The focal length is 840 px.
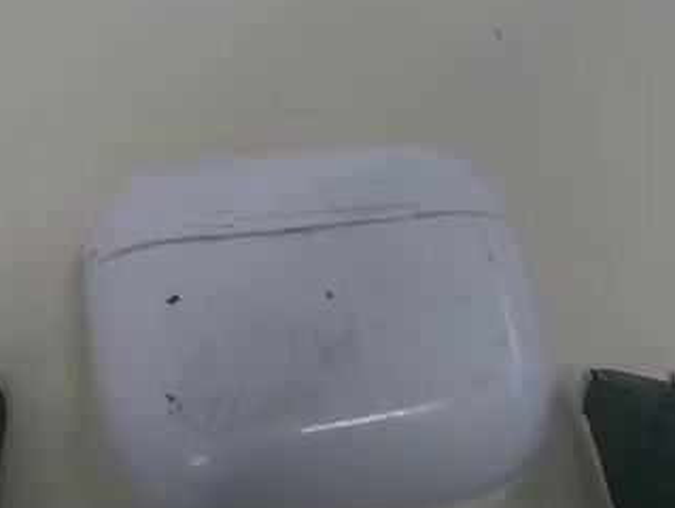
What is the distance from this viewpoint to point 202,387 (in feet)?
0.27

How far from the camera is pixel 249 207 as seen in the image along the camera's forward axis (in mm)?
91

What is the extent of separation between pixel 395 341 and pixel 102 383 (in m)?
0.03

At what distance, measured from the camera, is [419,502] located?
8.9 cm

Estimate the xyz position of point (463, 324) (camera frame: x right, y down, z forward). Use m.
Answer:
(0.013, 0.008, 0.090)

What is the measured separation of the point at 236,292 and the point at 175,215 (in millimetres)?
12

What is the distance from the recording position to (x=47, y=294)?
0.10 meters

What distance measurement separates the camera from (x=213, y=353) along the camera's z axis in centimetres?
8.2

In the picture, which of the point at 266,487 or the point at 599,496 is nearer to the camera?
the point at 266,487

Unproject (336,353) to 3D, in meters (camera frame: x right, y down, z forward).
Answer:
(0.000, 0.010, 0.085)

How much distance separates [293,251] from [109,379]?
0.077 ft

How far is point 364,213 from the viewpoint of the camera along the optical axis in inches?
3.68

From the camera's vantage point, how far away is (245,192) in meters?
0.09

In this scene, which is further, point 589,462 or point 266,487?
point 589,462

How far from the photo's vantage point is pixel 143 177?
9.5cm

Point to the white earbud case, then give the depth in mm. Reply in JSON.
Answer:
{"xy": [317, 336], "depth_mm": 85}

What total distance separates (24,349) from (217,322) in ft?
0.10
